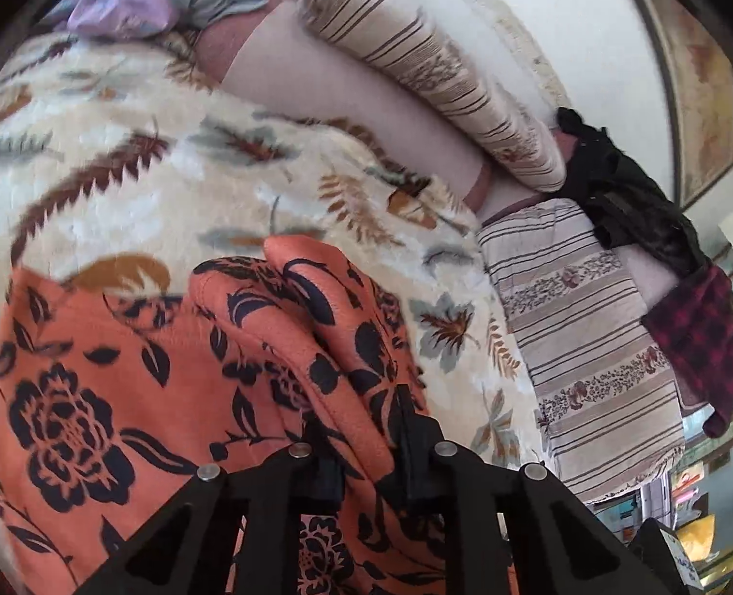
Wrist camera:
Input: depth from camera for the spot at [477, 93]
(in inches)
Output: ~16.8 in.
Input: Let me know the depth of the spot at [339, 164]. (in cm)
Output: ~46.0 cm.
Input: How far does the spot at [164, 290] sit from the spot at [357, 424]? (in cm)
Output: ~18.5 cm.
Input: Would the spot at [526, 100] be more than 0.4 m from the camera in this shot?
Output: Yes.
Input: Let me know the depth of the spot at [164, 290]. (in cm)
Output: ~18.3 cm.
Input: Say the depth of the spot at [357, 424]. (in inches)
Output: ~3.2 in.
